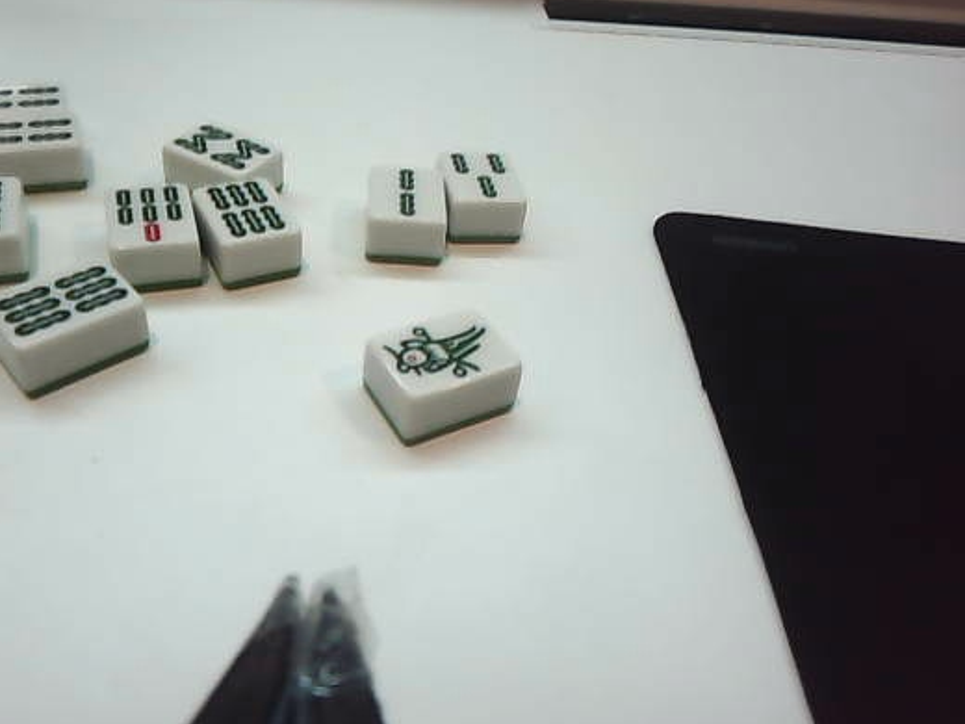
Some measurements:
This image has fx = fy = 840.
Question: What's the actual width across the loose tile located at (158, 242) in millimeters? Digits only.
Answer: 32

